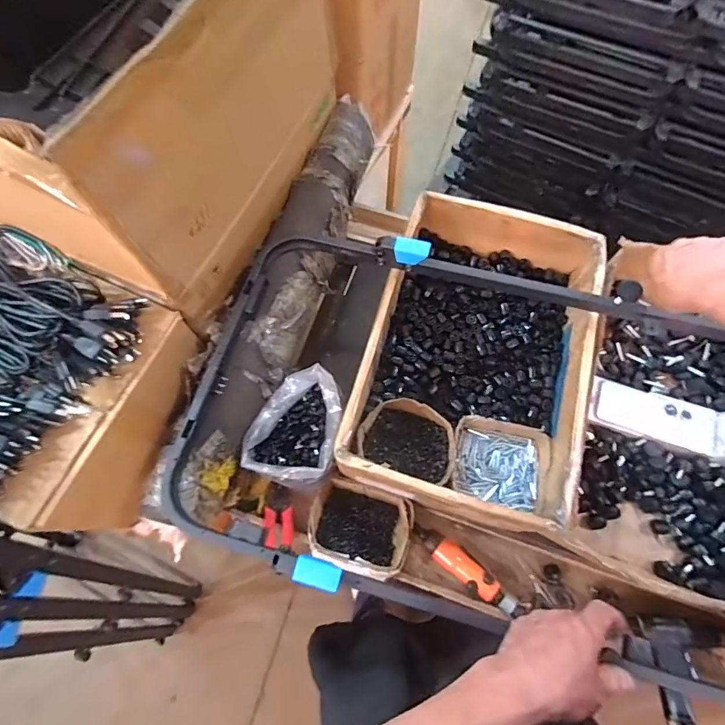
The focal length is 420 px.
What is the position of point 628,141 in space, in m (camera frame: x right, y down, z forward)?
(0.766, -0.637, 1.224)

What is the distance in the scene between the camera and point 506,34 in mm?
1181

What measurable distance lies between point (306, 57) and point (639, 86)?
3.088 feet

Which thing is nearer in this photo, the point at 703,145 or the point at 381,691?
the point at 381,691

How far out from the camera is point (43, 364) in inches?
24.51

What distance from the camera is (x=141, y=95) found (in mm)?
439

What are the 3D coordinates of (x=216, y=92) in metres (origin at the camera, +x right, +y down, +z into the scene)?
(-0.184, -0.341, 0.535)

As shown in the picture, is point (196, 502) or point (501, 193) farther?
point (501, 193)

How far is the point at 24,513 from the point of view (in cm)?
52.8

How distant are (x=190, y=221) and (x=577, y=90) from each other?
3.943 feet

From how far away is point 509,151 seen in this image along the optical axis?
1460mm

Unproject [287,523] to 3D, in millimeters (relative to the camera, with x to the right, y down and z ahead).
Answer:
(-133, 287, 754)

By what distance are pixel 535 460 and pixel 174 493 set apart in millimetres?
574

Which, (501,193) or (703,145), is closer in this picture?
(703,145)

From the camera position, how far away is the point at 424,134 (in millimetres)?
1996

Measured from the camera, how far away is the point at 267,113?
0.665 m

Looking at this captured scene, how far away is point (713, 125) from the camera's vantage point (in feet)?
3.689

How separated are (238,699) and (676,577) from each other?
1180 millimetres

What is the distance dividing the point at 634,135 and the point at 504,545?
1178 millimetres

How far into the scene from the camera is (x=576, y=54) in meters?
1.145

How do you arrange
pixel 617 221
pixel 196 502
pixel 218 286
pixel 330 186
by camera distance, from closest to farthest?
pixel 196 502, pixel 218 286, pixel 330 186, pixel 617 221

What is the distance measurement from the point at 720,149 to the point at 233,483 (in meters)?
1.511

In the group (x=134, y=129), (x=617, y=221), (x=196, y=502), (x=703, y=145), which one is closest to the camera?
(x=134, y=129)
